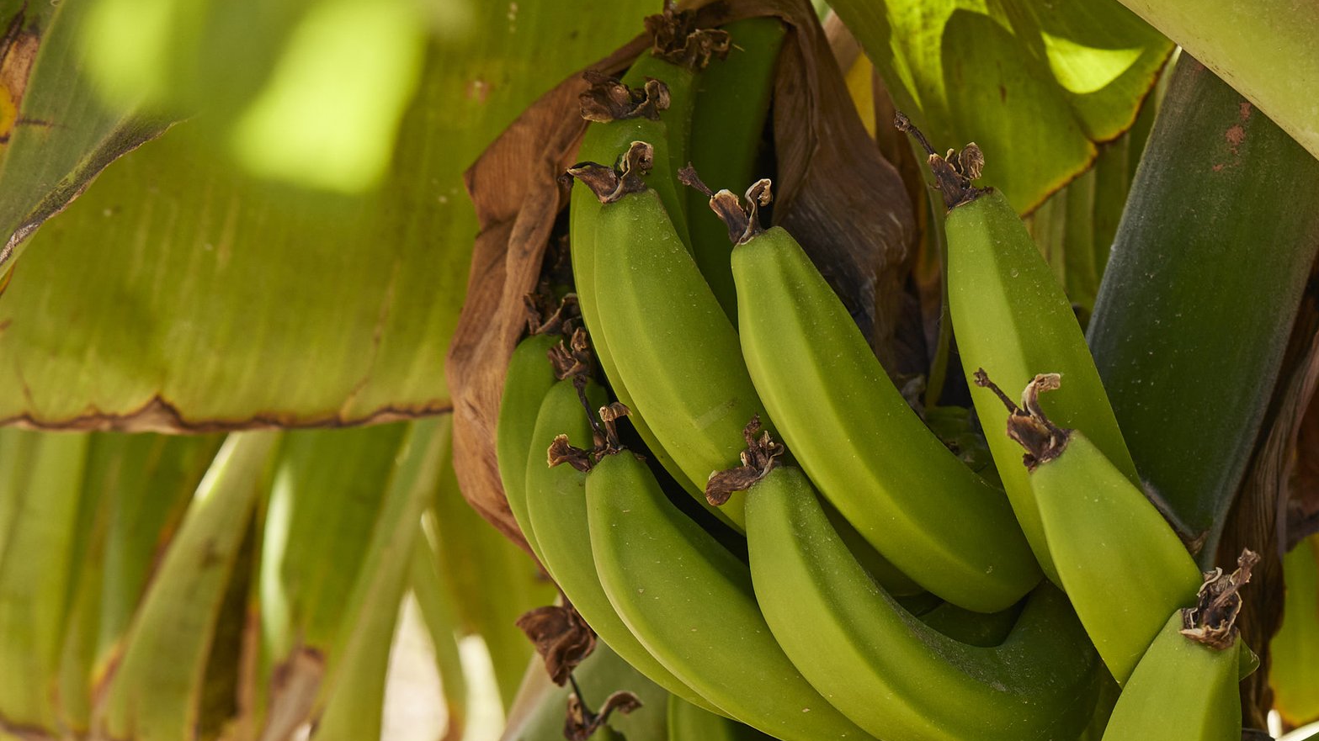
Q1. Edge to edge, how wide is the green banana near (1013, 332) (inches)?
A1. 1.5 inches

